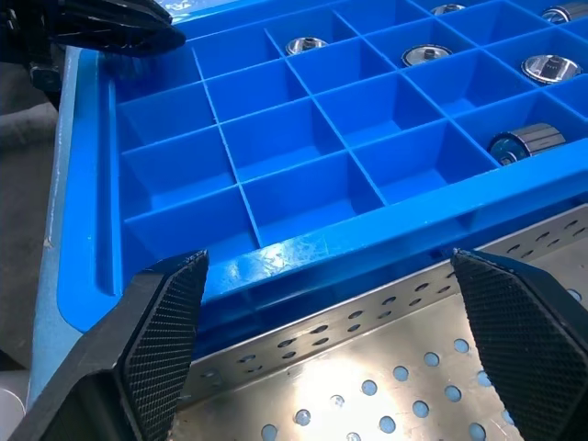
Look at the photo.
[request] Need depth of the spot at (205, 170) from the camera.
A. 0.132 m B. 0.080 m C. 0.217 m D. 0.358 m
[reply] C
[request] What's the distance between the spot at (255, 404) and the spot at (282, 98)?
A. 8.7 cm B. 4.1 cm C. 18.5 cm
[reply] C
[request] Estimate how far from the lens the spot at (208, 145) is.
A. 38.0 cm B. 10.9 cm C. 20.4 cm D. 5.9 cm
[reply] C
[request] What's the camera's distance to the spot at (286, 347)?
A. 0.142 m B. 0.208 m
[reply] A
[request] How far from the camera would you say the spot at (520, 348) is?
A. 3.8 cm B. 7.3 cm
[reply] B
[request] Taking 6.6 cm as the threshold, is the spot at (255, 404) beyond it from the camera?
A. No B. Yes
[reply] B
